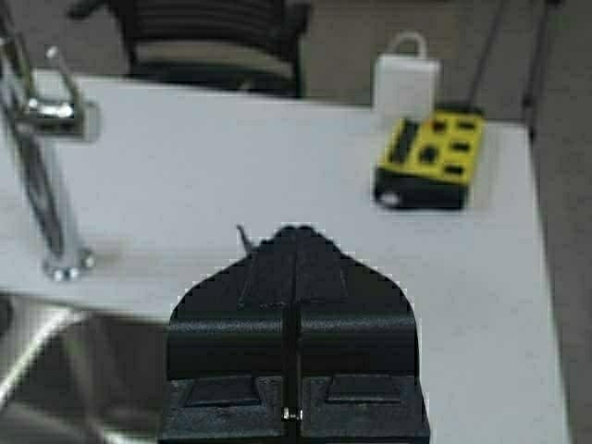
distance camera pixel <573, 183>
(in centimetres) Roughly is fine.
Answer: Around 215 centimetres
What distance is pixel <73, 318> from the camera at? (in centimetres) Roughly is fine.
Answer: Around 58 centimetres
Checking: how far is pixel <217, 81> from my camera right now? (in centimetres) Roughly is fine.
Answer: Around 165 centimetres
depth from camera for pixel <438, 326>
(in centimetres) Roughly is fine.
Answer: Around 56 centimetres
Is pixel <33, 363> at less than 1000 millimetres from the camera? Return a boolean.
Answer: True
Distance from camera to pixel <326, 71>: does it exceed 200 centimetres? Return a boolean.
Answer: True
